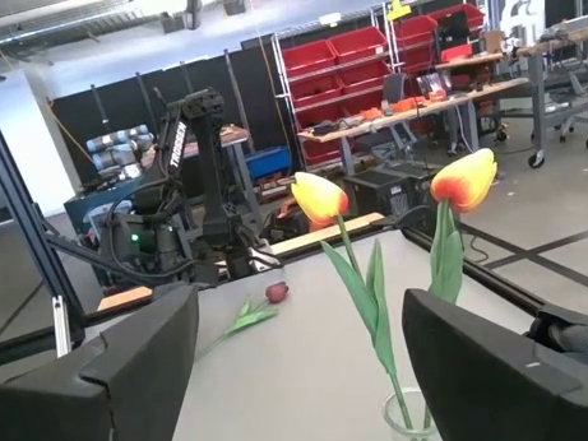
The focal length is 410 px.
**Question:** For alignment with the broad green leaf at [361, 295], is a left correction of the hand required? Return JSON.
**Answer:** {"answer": false}

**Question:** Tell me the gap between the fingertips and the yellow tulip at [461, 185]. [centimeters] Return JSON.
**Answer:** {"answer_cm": 19.6}

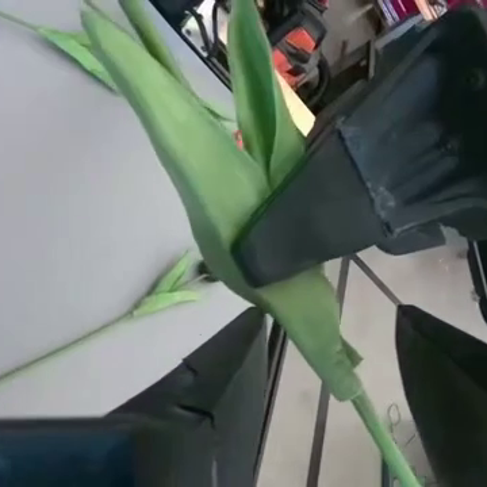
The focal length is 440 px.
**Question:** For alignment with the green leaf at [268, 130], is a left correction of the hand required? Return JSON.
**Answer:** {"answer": true}

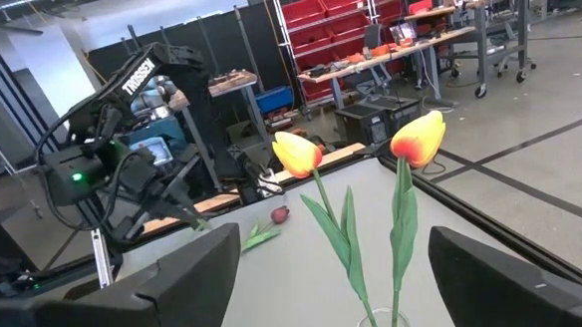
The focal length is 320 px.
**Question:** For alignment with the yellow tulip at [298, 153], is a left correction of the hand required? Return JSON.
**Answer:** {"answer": true}

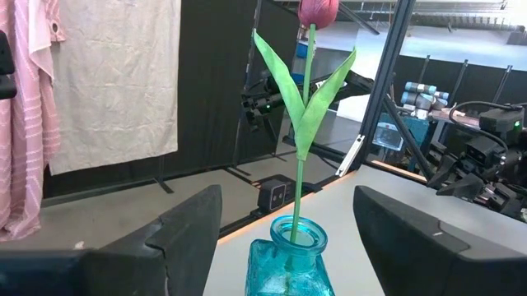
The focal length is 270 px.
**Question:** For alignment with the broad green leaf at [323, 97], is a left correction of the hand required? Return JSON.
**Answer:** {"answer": false}

